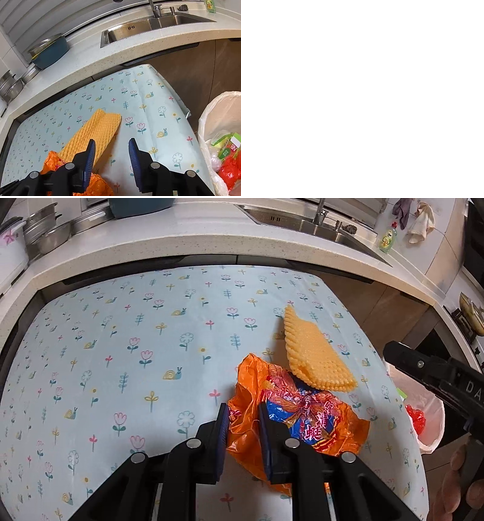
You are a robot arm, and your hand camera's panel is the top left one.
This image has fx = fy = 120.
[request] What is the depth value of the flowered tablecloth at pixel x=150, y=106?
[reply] about 24.1 centimetres
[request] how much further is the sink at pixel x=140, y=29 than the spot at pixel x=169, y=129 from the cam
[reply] about 53.6 centimetres
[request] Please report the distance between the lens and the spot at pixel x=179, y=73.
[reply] about 42.8 centimetres
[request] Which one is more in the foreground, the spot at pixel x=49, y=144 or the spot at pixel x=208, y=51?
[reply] the spot at pixel x=49, y=144
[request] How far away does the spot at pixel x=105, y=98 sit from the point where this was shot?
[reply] about 31.5 centimetres
